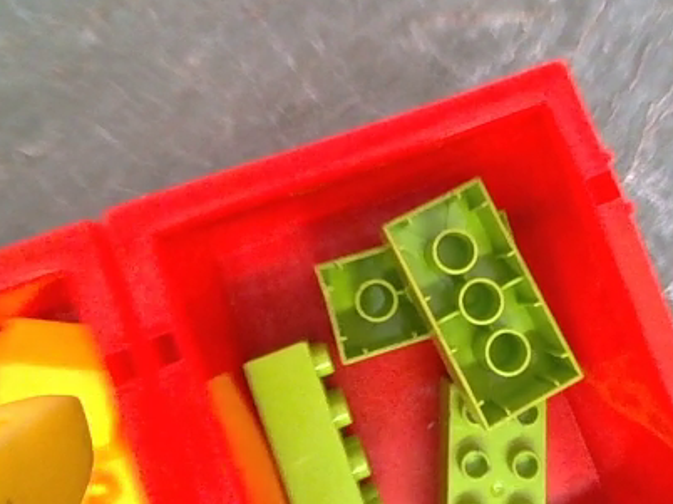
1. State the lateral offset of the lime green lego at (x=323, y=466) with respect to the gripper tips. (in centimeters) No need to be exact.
Looks like 2 cm left.
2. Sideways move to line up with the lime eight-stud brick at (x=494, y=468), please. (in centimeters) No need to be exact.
From here, 3 cm right.
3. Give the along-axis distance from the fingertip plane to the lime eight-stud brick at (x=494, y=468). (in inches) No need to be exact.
Close to 3 in.
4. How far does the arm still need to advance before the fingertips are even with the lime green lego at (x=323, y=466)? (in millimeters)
64 mm along the approach axis.
